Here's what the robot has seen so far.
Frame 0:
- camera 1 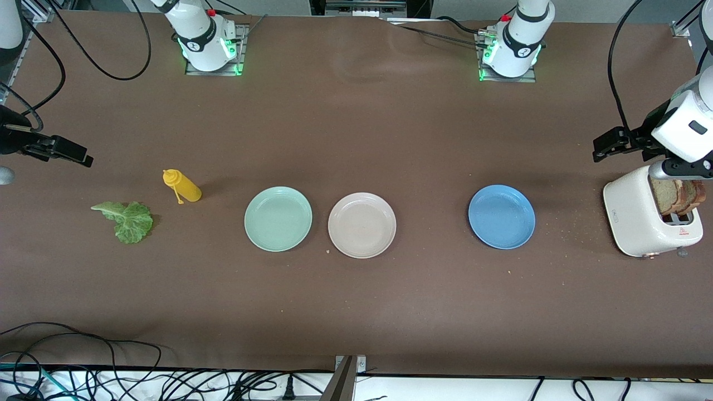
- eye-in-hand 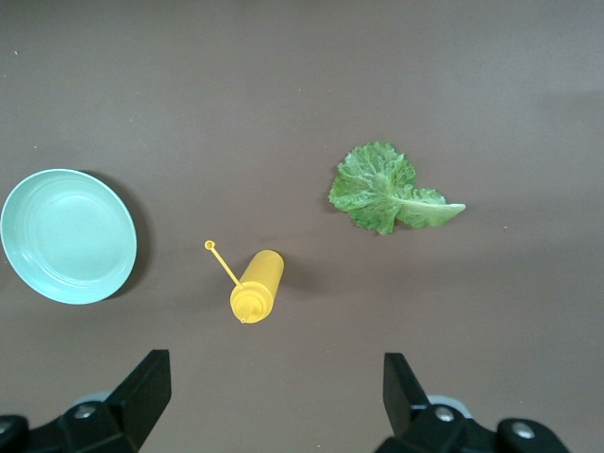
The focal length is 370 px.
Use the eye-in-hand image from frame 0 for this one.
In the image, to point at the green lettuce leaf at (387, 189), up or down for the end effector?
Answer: up
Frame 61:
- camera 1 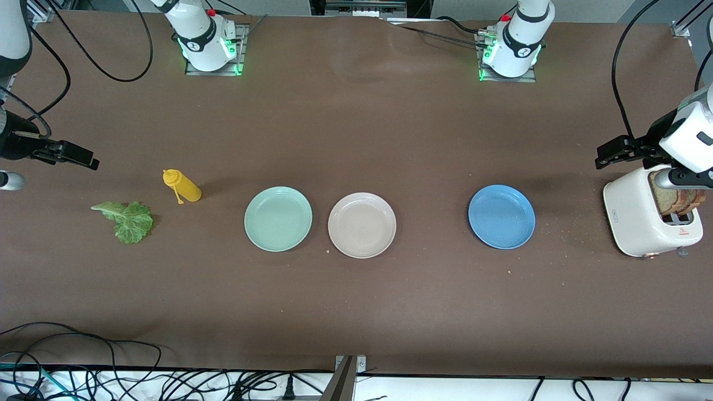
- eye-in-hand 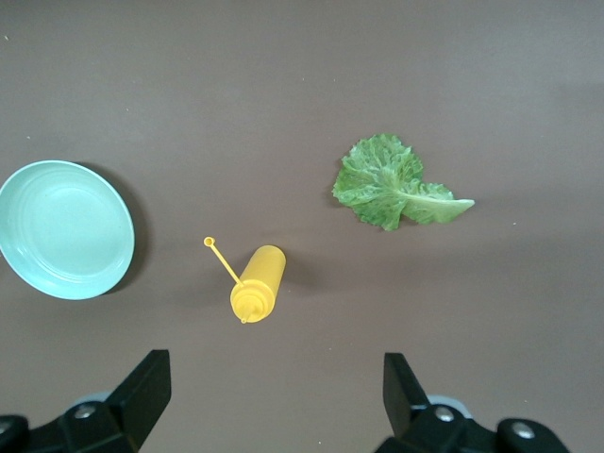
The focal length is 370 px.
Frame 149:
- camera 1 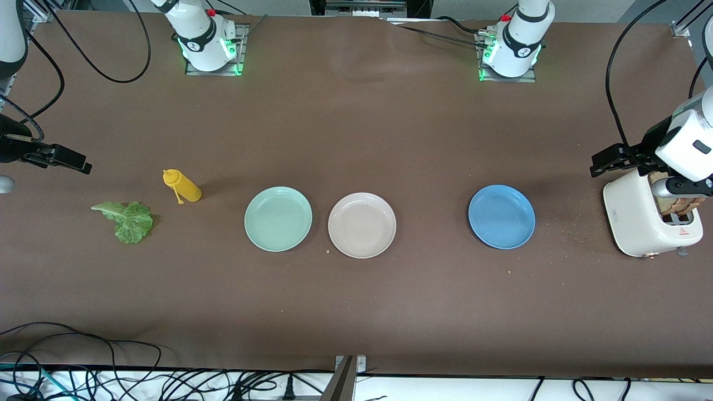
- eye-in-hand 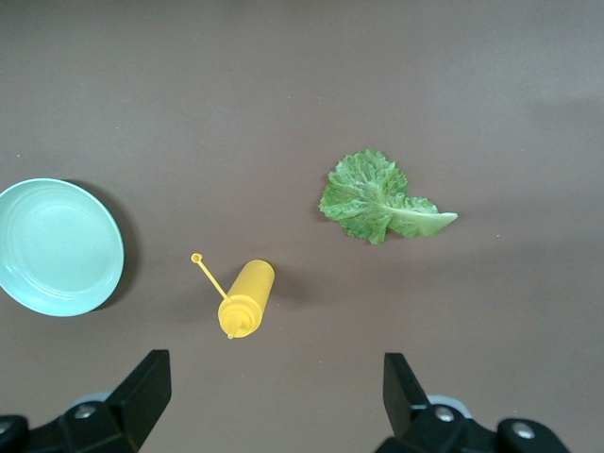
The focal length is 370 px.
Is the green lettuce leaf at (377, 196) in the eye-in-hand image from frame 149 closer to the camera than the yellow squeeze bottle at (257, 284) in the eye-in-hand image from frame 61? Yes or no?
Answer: no
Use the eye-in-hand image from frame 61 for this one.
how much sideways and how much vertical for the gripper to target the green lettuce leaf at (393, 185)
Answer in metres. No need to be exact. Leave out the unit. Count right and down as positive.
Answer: [+0.13, -0.08]
